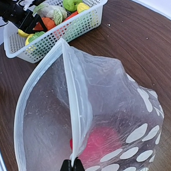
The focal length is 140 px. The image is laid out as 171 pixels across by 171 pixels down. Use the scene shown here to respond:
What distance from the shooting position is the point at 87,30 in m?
0.45

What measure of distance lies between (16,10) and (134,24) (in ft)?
1.22

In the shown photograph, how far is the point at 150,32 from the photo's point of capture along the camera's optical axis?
0.40 metres

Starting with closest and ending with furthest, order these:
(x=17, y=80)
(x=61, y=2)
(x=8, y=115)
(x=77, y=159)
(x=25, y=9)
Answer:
(x=77, y=159) < (x=25, y=9) < (x=8, y=115) < (x=17, y=80) < (x=61, y=2)

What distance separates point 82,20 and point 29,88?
299 mm

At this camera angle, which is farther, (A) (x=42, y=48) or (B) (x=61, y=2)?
(B) (x=61, y=2)

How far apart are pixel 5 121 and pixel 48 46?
0.28 metres

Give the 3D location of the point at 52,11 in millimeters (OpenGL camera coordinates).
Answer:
(-112, 261, -447)

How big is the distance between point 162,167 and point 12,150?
39.1cm

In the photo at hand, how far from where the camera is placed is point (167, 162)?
0.24 metres

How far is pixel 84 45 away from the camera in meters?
0.44

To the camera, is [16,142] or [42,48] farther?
[42,48]

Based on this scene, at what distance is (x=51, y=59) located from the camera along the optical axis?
0.17 metres

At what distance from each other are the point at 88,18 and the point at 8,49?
0.26 metres

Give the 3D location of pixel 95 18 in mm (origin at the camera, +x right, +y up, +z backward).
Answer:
(35, 209, -414)

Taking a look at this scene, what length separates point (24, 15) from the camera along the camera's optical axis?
0.36 meters

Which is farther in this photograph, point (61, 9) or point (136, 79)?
point (61, 9)

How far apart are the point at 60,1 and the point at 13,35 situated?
0.800ft

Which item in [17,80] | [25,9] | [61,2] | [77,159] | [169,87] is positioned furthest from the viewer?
[61,2]

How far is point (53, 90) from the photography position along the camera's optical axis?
199 millimetres

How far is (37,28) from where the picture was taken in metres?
0.43

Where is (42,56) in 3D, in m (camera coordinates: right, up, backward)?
(-0.141, 0.099, -0.453)

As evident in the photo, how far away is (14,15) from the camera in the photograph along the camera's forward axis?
34.1 centimetres
